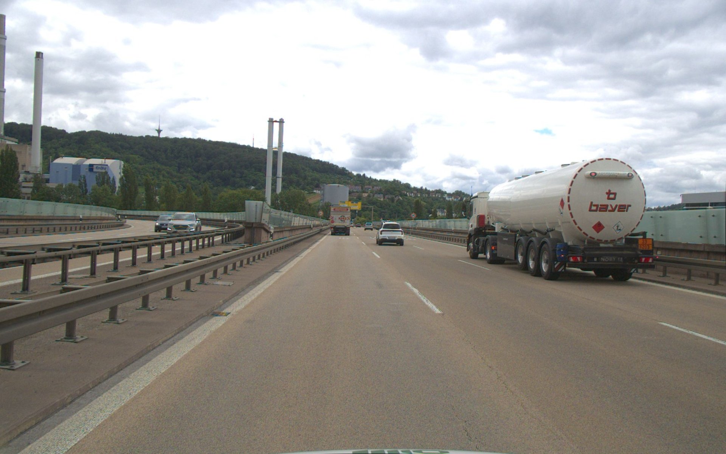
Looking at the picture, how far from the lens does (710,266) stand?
1632 cm

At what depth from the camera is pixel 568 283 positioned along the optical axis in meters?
16.7

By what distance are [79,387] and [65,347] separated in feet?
5.58

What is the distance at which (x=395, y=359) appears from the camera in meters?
7.01

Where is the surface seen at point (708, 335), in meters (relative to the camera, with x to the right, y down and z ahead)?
(4.96, 1.56, 8.91)

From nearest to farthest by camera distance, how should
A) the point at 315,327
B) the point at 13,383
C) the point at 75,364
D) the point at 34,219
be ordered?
the point at 13,383, the point at 75,364, the point at 315,327, the point at 34,219

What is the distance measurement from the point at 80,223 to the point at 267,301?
4825 centimetres

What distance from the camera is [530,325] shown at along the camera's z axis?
31.0 feet

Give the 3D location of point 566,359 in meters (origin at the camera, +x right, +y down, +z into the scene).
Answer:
(2.29, 1.51, 7.09)

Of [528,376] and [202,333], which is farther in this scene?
[202,333]

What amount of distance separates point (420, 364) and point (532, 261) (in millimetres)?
13967

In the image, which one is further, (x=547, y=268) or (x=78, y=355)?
(x=547, y=268)

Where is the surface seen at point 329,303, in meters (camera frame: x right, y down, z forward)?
(-0.77, 1.48, 11.83)

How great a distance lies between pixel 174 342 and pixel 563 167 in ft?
48.0

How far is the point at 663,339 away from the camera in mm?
8397

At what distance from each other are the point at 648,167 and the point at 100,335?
14.0 meters

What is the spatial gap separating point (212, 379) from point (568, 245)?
42.5 feet

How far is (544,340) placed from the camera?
822 centimetres

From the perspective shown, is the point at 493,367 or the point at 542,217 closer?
the point at 493,367

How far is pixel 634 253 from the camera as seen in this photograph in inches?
630

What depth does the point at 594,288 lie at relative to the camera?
15.5m

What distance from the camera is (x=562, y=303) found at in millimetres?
12151

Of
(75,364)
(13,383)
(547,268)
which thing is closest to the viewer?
(13,383)
